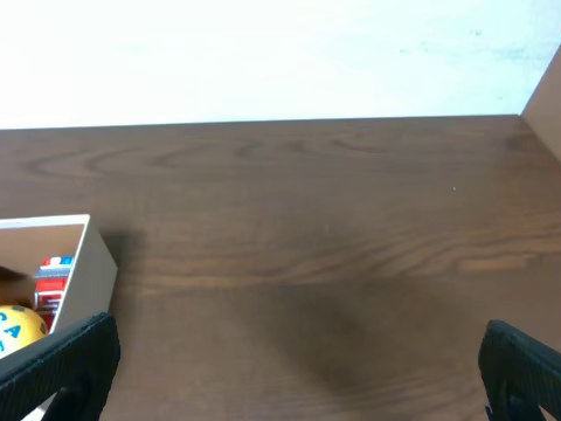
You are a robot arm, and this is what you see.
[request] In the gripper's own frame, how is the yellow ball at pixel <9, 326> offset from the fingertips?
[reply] left 23.7 cm; down 14.7 cm; forward 17.0 cm
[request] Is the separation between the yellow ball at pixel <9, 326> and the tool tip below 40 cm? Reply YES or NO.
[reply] YES
